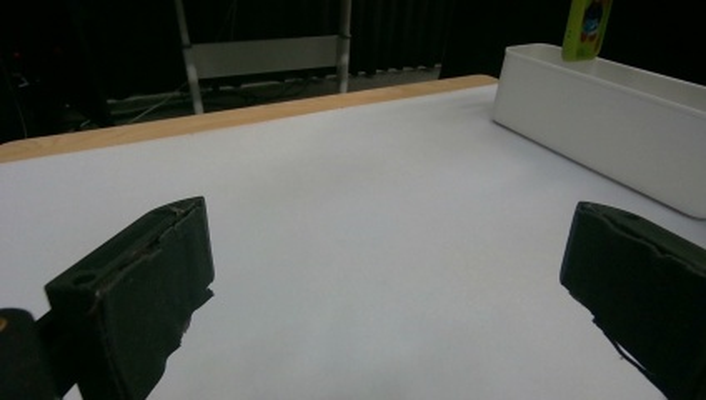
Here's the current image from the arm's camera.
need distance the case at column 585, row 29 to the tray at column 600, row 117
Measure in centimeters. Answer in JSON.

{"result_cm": 10.5}

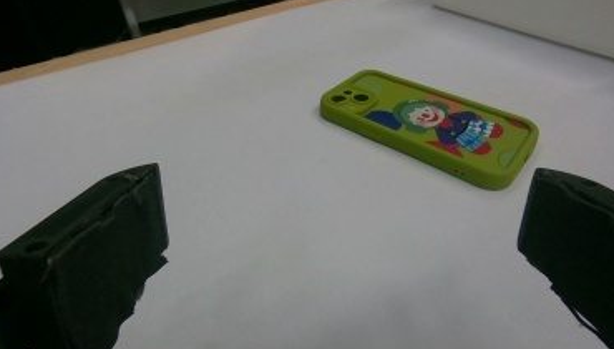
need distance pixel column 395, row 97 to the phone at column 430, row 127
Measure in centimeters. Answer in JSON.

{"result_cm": 4.6}

